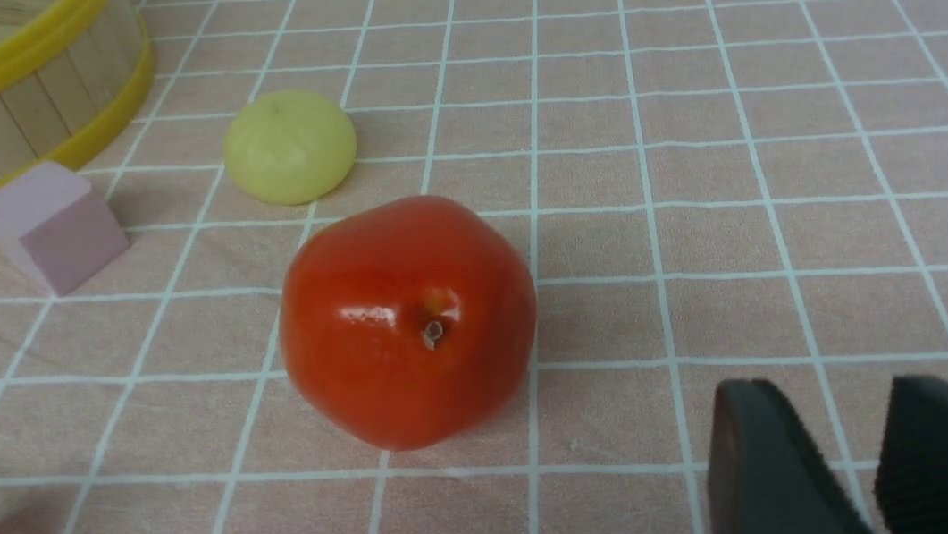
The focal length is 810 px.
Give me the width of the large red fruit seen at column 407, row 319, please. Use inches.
Roughly 3.0 in

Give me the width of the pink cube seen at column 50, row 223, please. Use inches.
Roughly 1.6 in

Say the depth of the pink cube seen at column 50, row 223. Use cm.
Roughly 30.9 cm

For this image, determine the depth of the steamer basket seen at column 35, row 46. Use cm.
Roughly 35.2 cm

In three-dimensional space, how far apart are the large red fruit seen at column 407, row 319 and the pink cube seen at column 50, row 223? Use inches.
Roughly 6.9 in

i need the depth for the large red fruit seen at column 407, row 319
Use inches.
Roughly 8.6 in

